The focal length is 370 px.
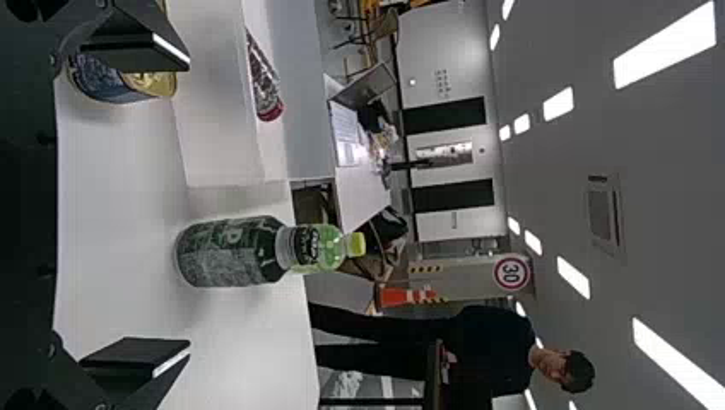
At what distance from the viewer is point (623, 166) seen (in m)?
3.30

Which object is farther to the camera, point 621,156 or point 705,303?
point 621,156

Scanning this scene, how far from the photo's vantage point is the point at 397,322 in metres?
2.17

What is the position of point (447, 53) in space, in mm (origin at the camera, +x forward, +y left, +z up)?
(6309, -1344, 2553)

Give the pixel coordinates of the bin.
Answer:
[221, 128]

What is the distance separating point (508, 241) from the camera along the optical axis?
253.85 inches

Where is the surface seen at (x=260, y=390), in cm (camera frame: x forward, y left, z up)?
(49.6, 14.4, -25.2)

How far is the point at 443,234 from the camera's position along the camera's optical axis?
6529 millimetres

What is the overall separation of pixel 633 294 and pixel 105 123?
418.9 cm

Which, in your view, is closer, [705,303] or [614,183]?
[705,303]

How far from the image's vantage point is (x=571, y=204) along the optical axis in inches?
174.12

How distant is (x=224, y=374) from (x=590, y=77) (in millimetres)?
4256

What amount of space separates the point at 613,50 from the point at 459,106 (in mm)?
3185

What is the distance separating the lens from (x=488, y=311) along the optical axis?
2.11 m

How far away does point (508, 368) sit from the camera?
1.96 metres

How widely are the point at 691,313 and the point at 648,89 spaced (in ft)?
5.56

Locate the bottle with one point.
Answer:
(264, 79)

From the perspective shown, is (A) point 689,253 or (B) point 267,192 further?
(A) point 689,253

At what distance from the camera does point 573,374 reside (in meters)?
1.89
